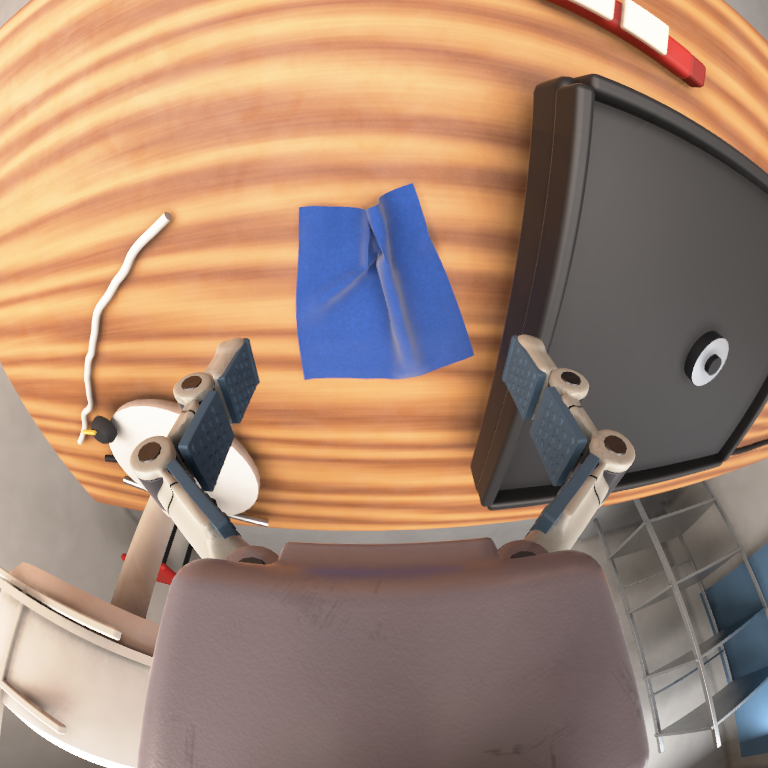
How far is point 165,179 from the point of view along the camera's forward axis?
216mm

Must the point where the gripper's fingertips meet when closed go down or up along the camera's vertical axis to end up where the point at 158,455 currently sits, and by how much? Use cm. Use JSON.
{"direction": "down", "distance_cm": 3.1}

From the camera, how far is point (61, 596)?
142mm

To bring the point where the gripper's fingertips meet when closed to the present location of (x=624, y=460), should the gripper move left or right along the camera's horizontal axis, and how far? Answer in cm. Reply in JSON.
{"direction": "right", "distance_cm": 6.8}

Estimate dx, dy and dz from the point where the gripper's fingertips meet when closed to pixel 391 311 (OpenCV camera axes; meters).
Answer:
(0.007, -0.049, 0.140)

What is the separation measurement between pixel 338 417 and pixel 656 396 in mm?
354

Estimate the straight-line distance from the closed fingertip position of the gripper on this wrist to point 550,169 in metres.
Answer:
0.166

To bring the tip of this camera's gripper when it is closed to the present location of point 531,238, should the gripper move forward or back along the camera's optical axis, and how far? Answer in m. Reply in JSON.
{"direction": "forward", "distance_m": 0.073}

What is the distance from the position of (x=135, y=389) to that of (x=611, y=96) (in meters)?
0.530

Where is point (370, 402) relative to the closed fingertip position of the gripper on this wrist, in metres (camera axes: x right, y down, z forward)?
(-0.014, 0.031, 0.234)

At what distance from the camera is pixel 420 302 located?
30.0 cm

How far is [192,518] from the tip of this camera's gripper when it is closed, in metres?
0.094

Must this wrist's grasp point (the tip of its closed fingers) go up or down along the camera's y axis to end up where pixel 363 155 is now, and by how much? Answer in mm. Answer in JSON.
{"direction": "up", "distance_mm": 163}

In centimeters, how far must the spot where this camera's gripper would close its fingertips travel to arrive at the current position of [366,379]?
21.5

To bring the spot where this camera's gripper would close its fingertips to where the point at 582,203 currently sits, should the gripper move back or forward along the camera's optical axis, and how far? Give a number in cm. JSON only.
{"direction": "forward", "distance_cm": 2.1}

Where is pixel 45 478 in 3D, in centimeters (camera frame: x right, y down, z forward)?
(-192.9, 53.8, 122.7)

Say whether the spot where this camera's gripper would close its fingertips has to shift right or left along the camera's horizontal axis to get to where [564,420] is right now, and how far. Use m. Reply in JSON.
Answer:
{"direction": "right", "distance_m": 0.056}

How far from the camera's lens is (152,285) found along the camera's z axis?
0.905 feet

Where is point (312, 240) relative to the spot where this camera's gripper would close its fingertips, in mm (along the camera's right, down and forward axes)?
(-57, -106, 120)

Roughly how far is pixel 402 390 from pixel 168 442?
0.292 meters
